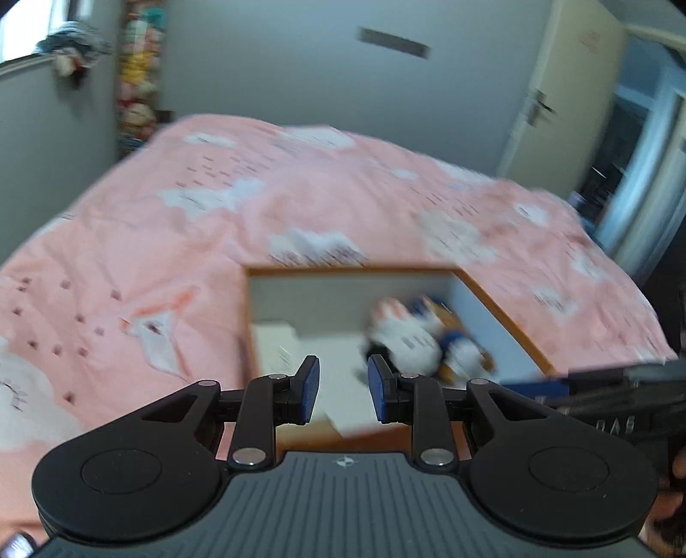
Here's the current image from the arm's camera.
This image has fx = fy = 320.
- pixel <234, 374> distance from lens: 333mm.
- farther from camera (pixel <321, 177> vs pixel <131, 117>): Pixel <131, 117>.
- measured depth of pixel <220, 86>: 1554mm.
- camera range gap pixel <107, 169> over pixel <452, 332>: 1082mm.
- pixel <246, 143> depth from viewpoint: 869mm.
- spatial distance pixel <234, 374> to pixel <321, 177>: 410mm.
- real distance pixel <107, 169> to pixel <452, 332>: 2092mm.
